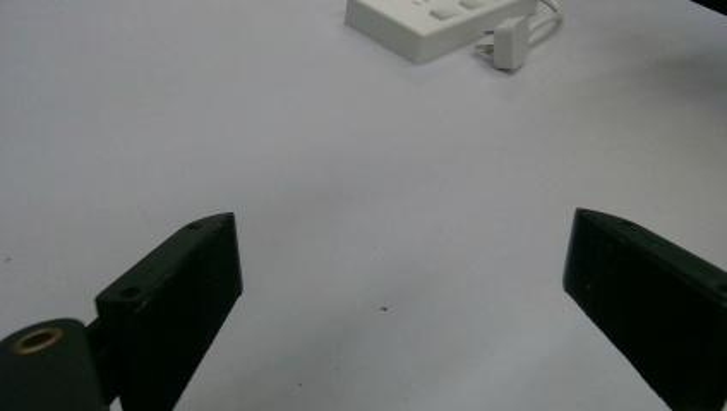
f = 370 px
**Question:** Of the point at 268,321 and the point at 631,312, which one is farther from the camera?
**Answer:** The point at 268,321.

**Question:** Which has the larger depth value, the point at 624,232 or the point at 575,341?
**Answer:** The point at 575,341.

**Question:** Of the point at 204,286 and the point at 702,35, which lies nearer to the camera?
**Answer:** The point at 204,286.

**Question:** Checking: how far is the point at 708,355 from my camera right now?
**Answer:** Approx. 6.2 cm.

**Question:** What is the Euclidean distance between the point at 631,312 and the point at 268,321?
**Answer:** Approx. 12.1 cm.

